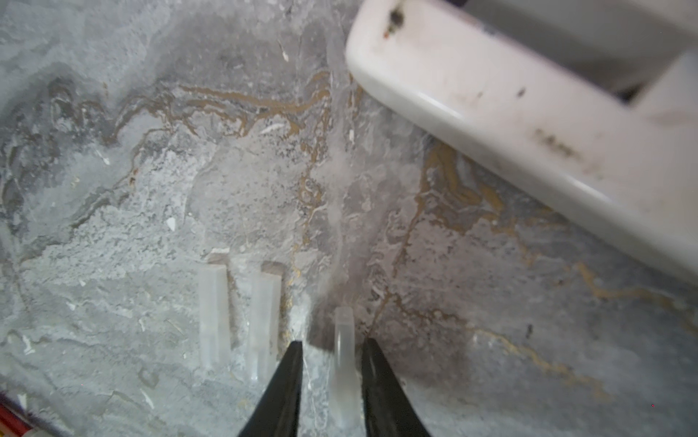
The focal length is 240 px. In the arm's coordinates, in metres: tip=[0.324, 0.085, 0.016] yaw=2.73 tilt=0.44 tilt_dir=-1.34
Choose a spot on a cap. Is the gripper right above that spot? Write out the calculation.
Cap: at (344, 359)
Where the gripper would land: (342, 341)
Offset right in the image: about 0.001 m
Offset up in the image: about -0.007 m
Image right, in the arm's axes = (cos(yaw), sin(yaw)) = (cos(2.73), sin(2.73)) = (-0.916, 0.400)
Image up, in the arm's axes = (-sin(yaw), cos(yaw)) = (-0.400, -0.916)
Move = offset right * image right + offset up * image up = 0.001 * (-0.916, 0.400) + (-0.007) * (-0.400, -0.916) = (0.002, 0.007) m
Target = tip + move = (0.324, 0.085) + (0.002, 0.007) = (0.326, 0.092) m
Distance to move = sqrt(0.002^2 + 0.007^2) = 0.007 m
Lined up (within 0.02 m)? 0.007 < 0.02, so yes
